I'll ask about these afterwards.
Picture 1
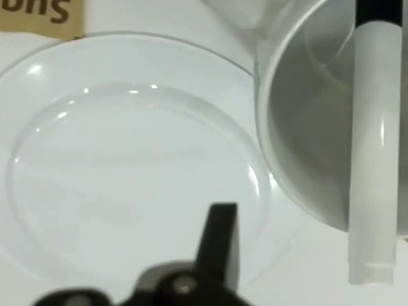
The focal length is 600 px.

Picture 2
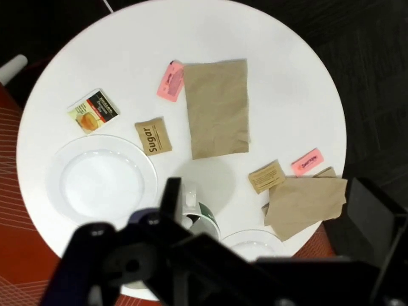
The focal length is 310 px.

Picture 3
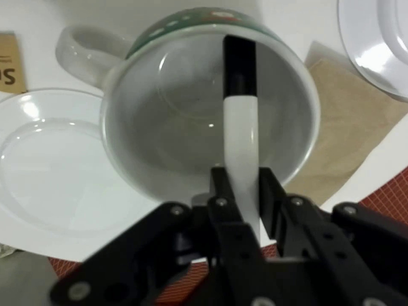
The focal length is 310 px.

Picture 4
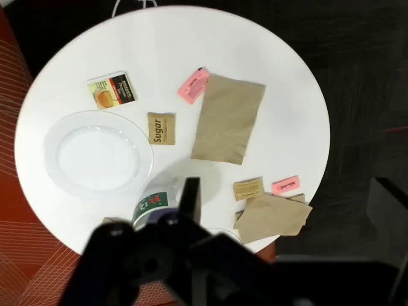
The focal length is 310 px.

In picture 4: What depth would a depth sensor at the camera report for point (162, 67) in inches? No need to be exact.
20 in
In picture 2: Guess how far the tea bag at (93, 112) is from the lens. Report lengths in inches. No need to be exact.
20 in
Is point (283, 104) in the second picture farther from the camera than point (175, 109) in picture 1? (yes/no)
yes
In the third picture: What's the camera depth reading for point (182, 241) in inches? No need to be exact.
5 in
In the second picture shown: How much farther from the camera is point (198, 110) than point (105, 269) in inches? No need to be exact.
17 in
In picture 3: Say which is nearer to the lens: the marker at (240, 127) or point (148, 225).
point (148, 225)
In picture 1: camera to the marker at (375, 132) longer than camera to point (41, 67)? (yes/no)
no
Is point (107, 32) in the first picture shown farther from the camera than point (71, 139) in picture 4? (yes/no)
no
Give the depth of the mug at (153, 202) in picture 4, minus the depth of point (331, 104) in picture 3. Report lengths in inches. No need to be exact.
12 in
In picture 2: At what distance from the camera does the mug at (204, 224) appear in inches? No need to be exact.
22 in
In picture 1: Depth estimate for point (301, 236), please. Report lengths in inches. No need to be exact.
14 in
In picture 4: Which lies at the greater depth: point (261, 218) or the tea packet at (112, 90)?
point (261, 218)
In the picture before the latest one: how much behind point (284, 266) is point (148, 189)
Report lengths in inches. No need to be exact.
4 in
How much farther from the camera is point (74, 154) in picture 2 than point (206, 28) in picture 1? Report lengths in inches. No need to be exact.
9 in
